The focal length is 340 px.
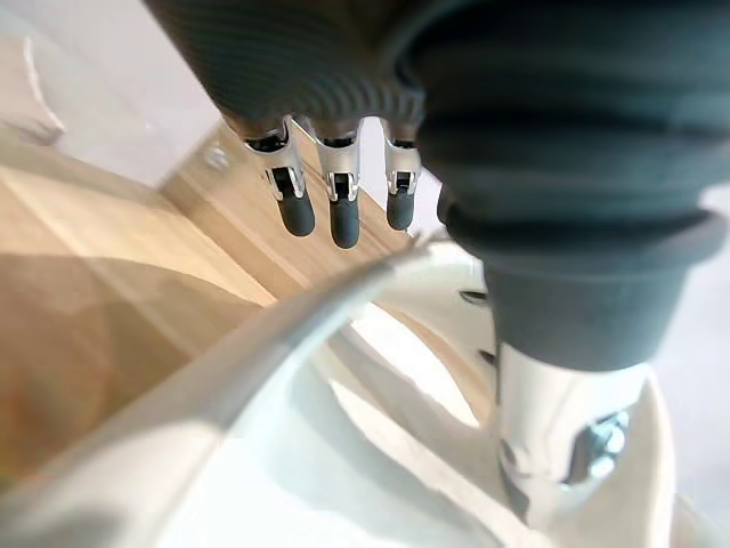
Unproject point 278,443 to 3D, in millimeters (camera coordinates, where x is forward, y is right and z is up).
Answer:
(78, -22, -36)

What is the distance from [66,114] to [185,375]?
0.81m

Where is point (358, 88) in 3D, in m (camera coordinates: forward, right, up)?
(0.066, -0.003, 0.037)

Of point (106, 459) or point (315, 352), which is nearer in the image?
point (106, 459)

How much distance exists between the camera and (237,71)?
0.07m

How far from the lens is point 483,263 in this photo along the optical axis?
2.54 inches

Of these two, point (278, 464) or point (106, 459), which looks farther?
point (278, 464)

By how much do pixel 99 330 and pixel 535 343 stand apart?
8.8 cm

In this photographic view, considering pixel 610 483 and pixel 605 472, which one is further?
pixel 610 483

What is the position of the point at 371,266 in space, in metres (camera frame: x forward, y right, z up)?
(0.143, -0.001, 0.007)

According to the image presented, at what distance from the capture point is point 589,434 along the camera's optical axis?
0.08m

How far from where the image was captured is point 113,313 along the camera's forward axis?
78 millimetres

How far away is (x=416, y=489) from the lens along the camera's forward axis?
0.11m

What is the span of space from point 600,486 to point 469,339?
0.08 metres

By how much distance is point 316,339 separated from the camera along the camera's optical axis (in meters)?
0.11

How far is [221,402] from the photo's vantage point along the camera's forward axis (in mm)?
70

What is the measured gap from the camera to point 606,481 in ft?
0.46

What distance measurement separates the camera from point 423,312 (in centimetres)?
15.6

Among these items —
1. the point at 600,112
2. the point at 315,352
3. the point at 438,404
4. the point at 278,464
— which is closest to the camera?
the point at 600,112

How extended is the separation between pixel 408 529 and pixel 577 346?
0.217 ft

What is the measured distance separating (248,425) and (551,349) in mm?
63

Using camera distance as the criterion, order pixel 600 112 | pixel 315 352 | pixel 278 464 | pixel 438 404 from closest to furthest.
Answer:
1. pixel 600 112
2. pixel 278 464
3. pixel 315 352
4. pixel 438 404

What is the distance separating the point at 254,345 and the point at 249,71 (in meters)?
0.07
